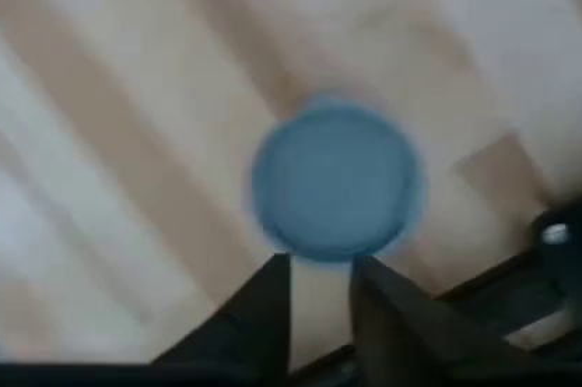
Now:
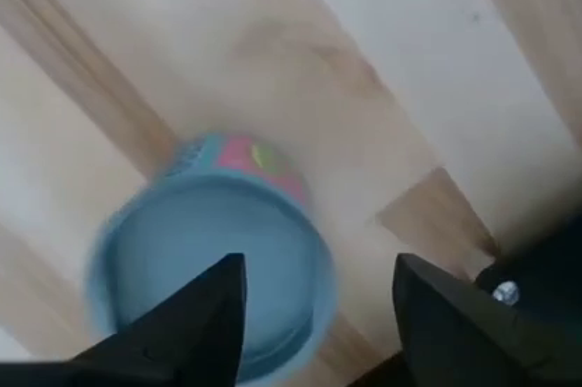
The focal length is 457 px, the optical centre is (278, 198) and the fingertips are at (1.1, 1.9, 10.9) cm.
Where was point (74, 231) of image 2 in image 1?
[228, 161]
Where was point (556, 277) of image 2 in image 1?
out of view
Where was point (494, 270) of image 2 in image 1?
[548, 216]
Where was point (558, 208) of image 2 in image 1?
out of view
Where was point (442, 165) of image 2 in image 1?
[514, 127]
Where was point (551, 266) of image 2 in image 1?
out of view
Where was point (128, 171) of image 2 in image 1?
[265, 116]
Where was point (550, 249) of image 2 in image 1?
out of view
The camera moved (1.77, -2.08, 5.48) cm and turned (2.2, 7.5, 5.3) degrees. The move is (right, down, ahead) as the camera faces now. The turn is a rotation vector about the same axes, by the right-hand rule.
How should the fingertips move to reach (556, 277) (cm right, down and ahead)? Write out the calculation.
Match in image 1: out of view, so can't triangulate
Depth by eye ≈ 16.3 cm
Right of the camera = (x - centre x) * depth / focal length = (556 - 278) * 16.3 / 457 = 9.9 cm
Down from the camera = (y - centre y) * depth / focal length = (277 - 198) * 16.3 / 457 = 2.8 cm
From the fingertips = (right, down, depth) - fingertips = (9.9, 2.8, 16.3) - (1.1, 1.9, 10.9) = (8.8, 0.9, 5.4) cm
Would closing now pinch that exact spot? no
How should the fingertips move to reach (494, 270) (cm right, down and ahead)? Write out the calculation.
Match in image 1: (548, 216)
Lens distortion: small
Without the rotation = (548, 216) rotated by (-2.2, -7.5, -5.3) degrees = (474, 211)
Disparity in y = 211 - 270 = -59 px
Pixels from centre = 211 - 198 = 13 px
Depth = (focal length * move down - pixels from centre * move ahead) / disparity = (457 * (-2.08) - 13 * 5.48) / (-59) = (-950.56 - 71.24) / (-59) = -1021.8 / (-59) = 17.3 cm
Right of the camera = (x - centre x) * depth / focal length = (494 - 278) * 17.3 / 457 = 8.2 cm
Down from the camera = (y - centre y) * depth / focal length = (270 - 198) * 17.3 / 457 = 2.7 cm
From the fingertips = (right, down, depth) - fingertips = (8.2, 2.7, 17.3) - (1.1, 1.9, 10.9) = (7.1, 0.8, 6.4) cm
Would closing now pinch that exact spot? no
